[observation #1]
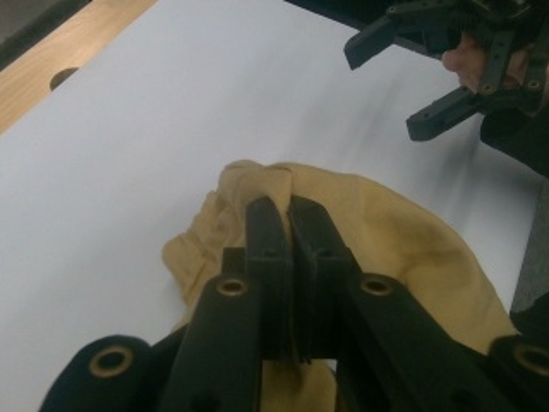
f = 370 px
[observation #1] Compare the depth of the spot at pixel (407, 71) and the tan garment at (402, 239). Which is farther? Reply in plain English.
My answer is the spot at pixel (407, 71).

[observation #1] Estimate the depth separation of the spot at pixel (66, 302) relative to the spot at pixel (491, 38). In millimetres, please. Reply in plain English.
43 millimetres, approximately.

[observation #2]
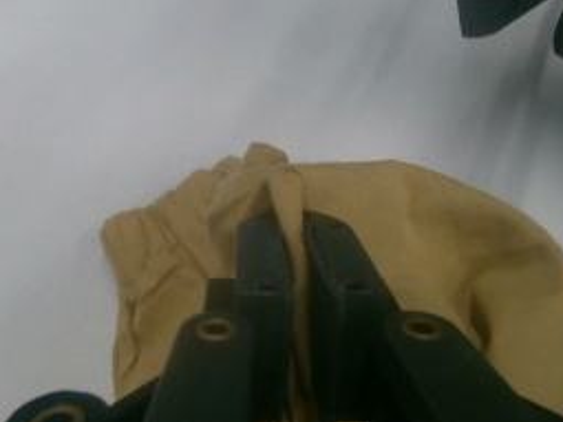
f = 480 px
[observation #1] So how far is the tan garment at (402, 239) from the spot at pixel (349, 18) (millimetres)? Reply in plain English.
Roughly 435 millimetres in a straight line.

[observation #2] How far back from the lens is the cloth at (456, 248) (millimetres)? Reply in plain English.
It's about 148 millimetres away.

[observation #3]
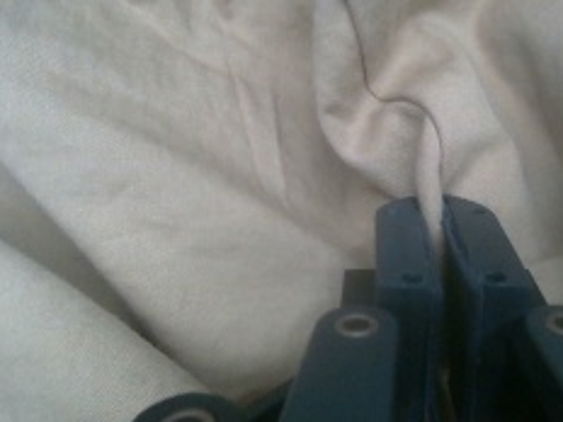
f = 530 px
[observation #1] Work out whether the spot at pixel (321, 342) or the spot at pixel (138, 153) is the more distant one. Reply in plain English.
The spot at pixel (138, 153), it's more distant.

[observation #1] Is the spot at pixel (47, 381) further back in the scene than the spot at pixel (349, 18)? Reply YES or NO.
NO

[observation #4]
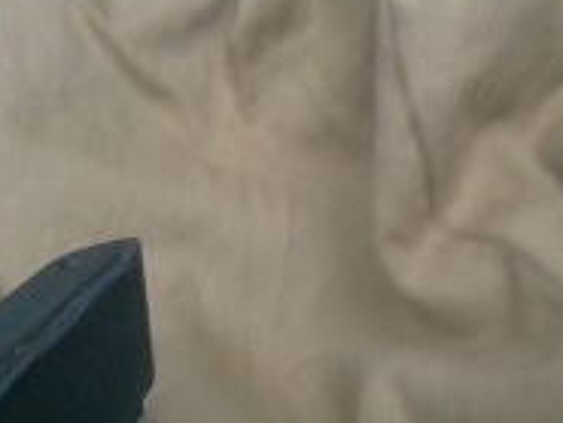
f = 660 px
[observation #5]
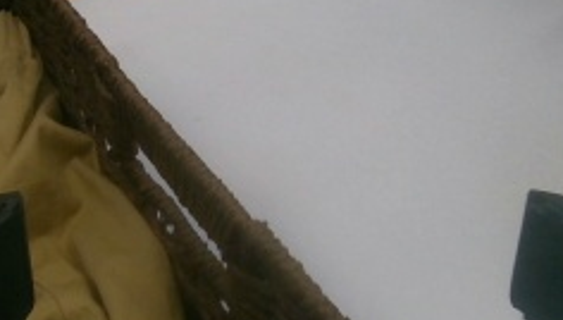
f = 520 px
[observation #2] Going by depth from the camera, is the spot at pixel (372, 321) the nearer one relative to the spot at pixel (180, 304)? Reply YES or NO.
YES

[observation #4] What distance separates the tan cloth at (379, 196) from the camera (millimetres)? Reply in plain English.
Roughly 127 millimetres from the viewpoint.

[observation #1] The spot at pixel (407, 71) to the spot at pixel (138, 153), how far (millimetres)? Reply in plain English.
About 324 millimetres apart.

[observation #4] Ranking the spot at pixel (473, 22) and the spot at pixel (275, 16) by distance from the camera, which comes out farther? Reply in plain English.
The spot at pixel (275, 16) sits farther back.

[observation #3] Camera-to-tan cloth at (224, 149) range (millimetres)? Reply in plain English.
I'd say 110 millimetres.

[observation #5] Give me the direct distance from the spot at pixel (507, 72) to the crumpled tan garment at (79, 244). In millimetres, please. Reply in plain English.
About 329 millimetres apart.

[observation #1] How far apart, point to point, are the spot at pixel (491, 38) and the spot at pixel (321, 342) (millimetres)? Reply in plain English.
250 millimetres

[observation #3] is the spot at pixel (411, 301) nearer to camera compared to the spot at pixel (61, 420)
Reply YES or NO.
YES

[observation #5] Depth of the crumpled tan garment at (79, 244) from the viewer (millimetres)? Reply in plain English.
It's roughly 225 millimetres from the lens.

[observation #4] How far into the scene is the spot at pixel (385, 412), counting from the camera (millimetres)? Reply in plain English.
Around 104 millimetres.

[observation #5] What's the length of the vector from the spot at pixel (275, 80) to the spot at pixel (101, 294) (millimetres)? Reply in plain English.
I'd say 218 millimetres.

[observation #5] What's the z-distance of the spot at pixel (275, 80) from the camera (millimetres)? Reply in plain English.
Approximately 374 millimetres.

